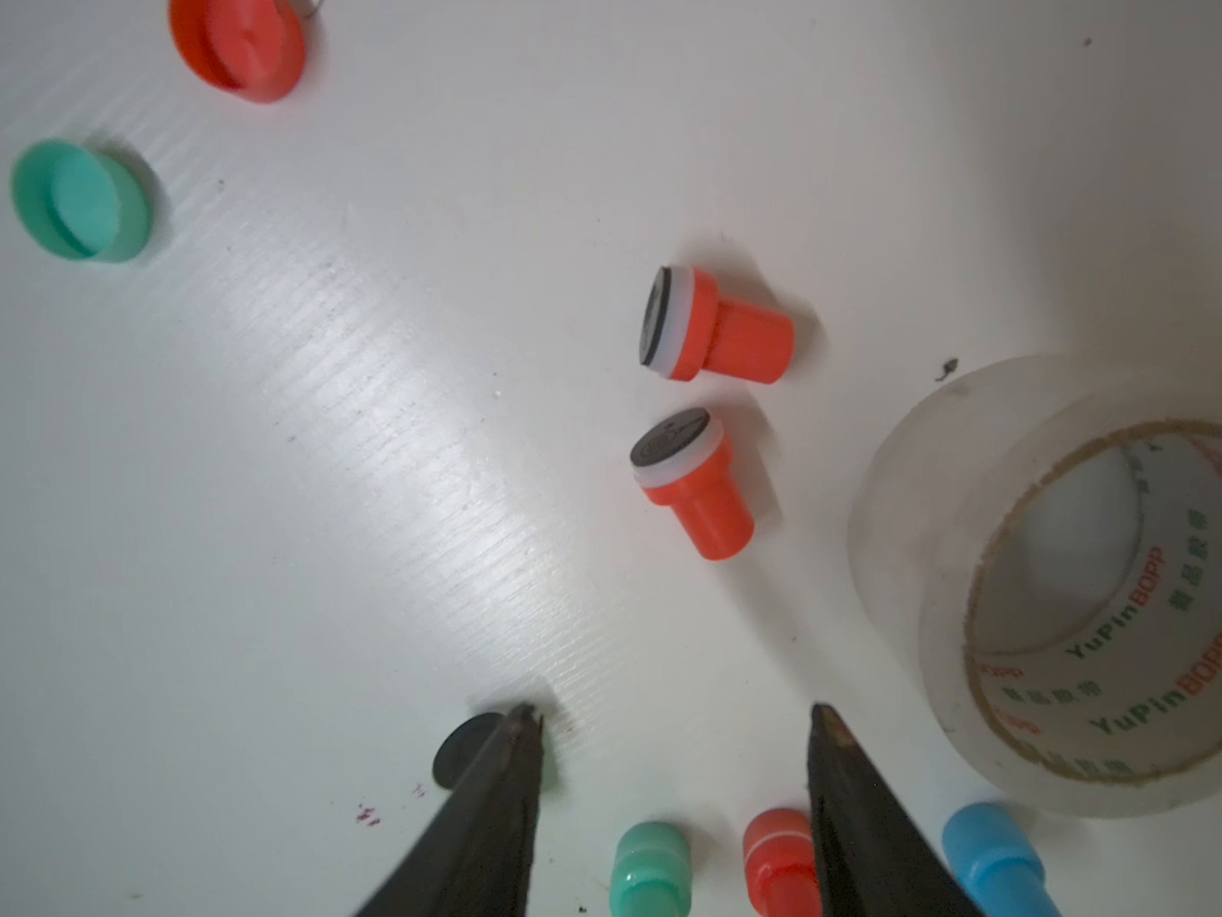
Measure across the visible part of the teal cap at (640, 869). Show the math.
Actual span ≈ 2.4 cm
Edges: (613, 869), (690, 869)
Span in pixels = 690 − 613 = 77 px
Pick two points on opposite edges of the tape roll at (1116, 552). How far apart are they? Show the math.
Actual span ≈ 9.9 cm
Edges: (1083, 814), (1138, 368)
Span in pixels = √((1138 − 1083)² + (814 − 368)²) = 449 px
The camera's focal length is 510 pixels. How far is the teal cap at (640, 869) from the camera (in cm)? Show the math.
Depth = focal length × actual span / span in pixels = 510 × 2.4 / 77 = 15.9 cm
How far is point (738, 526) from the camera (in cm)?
13.6
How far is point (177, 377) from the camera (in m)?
0.139
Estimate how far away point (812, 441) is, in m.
0.146
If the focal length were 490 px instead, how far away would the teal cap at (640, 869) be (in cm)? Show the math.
Depth = focal length × actual span / span in pixels = 490 × 2.4 / 77 = 15.3 cm
